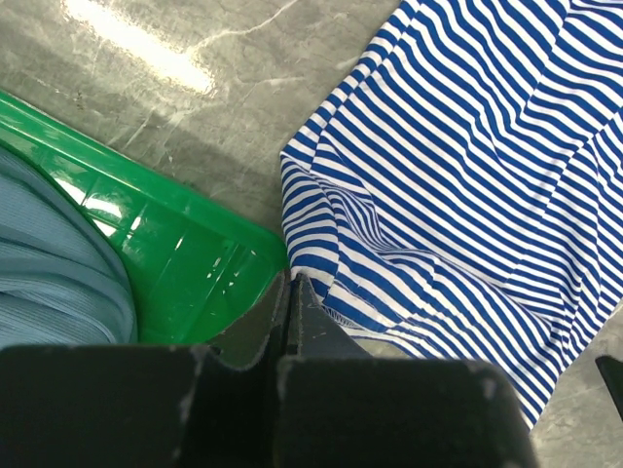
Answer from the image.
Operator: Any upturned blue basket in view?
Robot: no
